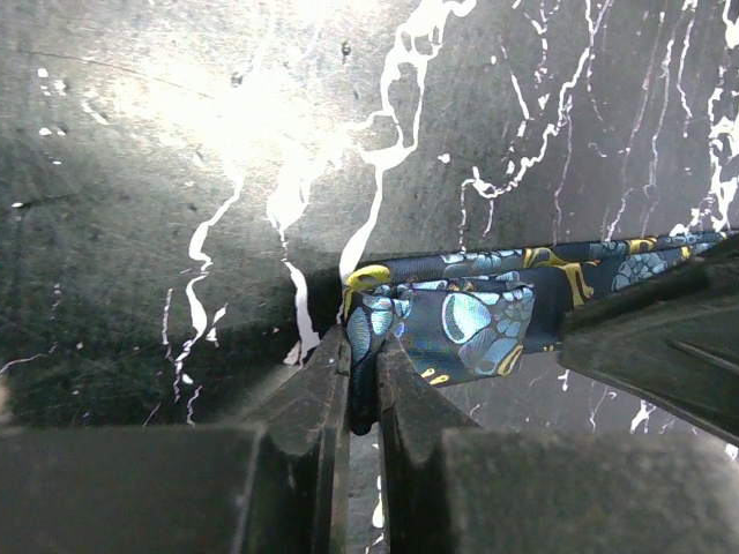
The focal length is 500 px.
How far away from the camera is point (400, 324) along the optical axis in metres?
0.149

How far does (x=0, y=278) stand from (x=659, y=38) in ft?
0.858

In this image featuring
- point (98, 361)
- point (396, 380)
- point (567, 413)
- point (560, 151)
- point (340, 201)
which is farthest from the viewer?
point (567, 413)

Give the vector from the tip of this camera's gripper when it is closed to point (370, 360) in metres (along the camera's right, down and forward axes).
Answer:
(0.002, 0.002, -0.021)

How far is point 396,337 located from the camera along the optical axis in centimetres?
14.6

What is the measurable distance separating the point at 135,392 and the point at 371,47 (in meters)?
0.119

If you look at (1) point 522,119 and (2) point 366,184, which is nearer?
(2) point 366,184

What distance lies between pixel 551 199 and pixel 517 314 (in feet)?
0.184

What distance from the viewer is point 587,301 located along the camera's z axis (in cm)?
20.5

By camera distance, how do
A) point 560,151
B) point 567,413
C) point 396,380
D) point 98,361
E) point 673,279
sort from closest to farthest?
point 396,380 < point 98,361 < point 673,279 < point 560,151 < point 567,413

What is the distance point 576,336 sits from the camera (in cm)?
17.3

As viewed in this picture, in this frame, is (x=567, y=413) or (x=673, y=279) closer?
(x=673, y=279)

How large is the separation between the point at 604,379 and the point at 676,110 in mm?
147

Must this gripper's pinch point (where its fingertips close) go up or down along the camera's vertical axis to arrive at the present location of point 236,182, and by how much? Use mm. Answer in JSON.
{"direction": "up", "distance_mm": 45}

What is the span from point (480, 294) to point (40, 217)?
4.98 inches

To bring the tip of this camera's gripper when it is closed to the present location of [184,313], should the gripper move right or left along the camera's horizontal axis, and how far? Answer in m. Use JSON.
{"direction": "left", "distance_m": 0.049}

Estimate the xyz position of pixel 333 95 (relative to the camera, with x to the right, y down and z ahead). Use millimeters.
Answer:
(-11, -53, 146)

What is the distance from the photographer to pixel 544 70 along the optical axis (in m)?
0.188

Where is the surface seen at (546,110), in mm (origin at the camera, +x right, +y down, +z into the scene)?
(68, -64, 192)

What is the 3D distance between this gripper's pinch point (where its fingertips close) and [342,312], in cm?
1.6

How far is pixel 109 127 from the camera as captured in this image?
0.118 metres

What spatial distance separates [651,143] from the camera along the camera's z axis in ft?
0.761

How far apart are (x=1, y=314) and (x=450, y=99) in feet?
0.464

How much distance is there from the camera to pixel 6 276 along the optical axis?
0.113 meters

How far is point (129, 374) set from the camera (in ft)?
0.429

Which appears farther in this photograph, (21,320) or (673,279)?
(673,279)

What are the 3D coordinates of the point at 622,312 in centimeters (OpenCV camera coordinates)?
(9.1, 1.3, 17.8)
